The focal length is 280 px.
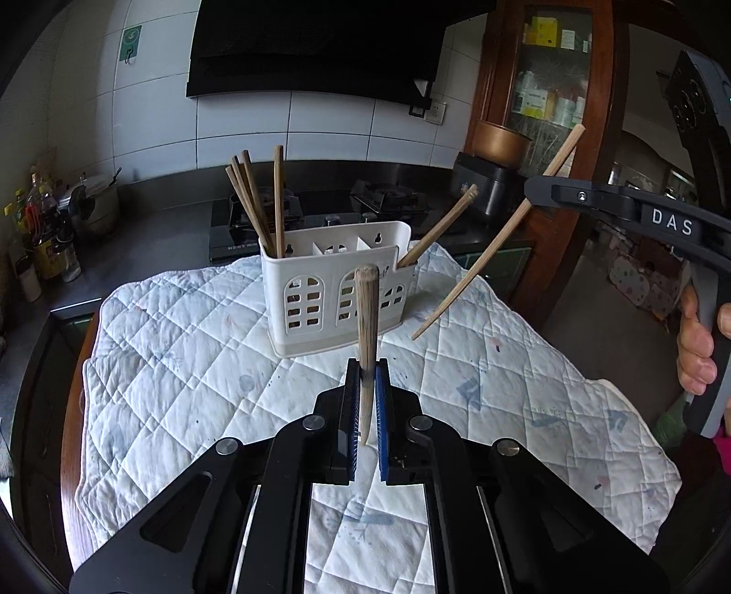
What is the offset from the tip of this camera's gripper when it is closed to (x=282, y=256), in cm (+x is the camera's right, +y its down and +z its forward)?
(-8.6, -7.5, 14.1)

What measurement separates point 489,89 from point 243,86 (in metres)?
1.060

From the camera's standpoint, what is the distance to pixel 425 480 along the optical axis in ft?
0.220

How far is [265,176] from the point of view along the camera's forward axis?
0.892m

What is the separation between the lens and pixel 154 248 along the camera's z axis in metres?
0.549

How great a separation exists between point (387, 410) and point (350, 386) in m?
0.019

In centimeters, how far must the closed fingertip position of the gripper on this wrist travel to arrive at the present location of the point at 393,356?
24.6

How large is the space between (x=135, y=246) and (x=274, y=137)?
593 millimetres

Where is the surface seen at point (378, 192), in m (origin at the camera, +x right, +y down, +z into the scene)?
(0.034, -0.356, 0.928)

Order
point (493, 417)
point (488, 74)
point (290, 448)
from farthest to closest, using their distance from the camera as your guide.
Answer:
point (488, 74) → point (493, 417) → point (290, 448)

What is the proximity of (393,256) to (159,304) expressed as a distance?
382mm

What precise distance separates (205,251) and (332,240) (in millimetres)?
392

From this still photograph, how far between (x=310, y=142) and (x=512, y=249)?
2.752 feet

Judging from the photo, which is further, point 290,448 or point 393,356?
point 393,356

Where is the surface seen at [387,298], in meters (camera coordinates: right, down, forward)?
(0.024, 0.003, 0.369)

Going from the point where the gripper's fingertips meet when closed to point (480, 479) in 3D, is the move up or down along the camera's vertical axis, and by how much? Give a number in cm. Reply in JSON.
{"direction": "down", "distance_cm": 1.7}

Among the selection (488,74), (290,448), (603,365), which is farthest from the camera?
(603,365)

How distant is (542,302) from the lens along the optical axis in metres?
1.071

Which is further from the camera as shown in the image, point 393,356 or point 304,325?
point 393,356

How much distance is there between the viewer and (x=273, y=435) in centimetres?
25.4

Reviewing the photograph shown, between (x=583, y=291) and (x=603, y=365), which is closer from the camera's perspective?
(x=603, y=365)

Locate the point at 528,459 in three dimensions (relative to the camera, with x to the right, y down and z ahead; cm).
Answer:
(4.4, 4.5, 5.9)

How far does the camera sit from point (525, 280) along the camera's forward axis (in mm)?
1081

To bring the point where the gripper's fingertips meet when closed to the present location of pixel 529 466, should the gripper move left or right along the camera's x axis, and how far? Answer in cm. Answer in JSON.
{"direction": "right", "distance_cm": 4.3}

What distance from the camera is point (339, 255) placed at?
0.283 m

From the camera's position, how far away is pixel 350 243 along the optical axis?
360 mm

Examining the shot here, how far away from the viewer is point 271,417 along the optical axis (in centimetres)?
27.0
